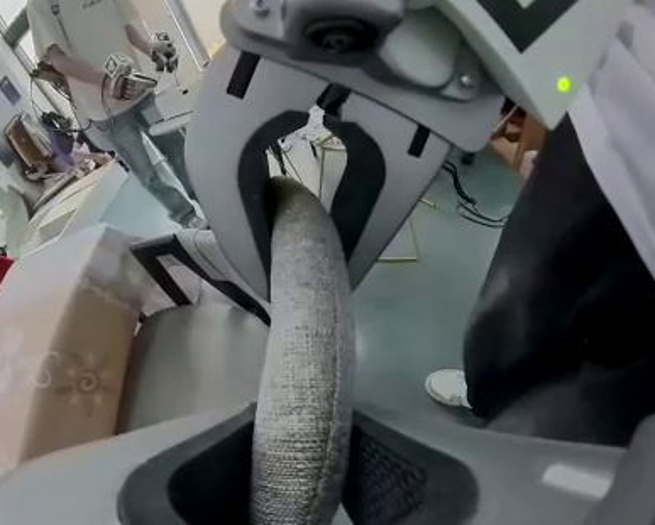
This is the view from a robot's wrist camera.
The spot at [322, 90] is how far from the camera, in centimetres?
7.7 centimetres
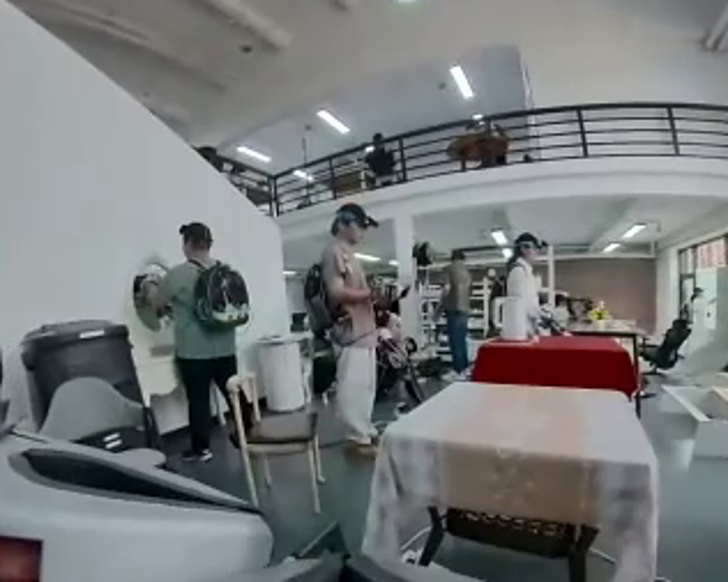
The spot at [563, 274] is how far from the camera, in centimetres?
539.8 centimetres
